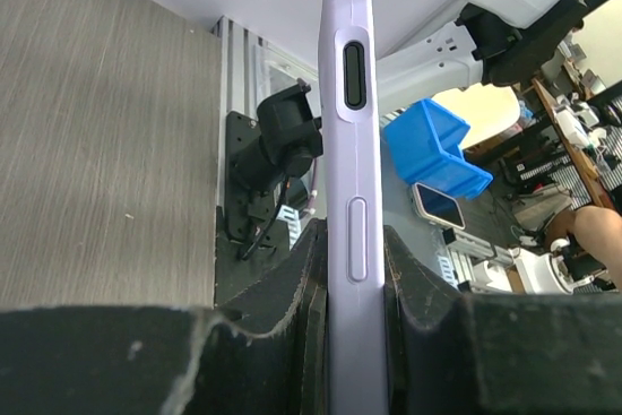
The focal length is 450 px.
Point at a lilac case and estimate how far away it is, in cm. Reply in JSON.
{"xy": [357, 411], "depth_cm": 8.3}
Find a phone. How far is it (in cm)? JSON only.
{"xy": [435, 207], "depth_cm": 90.2}
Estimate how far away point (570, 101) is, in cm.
314.1
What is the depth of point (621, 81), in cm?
407.1
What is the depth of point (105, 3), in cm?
56.4
